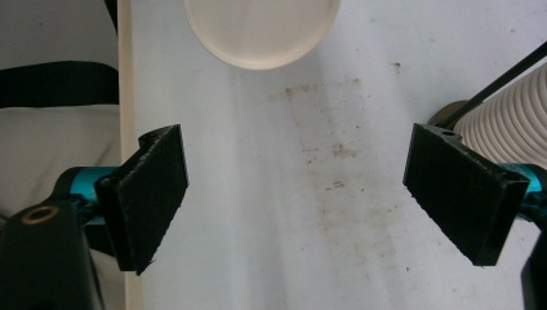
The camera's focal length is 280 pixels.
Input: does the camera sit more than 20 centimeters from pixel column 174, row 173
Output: nope
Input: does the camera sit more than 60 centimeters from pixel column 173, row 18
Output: nope
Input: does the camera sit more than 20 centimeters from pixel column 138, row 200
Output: nope
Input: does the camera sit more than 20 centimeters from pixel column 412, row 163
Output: nope
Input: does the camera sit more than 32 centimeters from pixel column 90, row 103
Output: yep
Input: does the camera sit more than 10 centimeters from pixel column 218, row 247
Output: yep
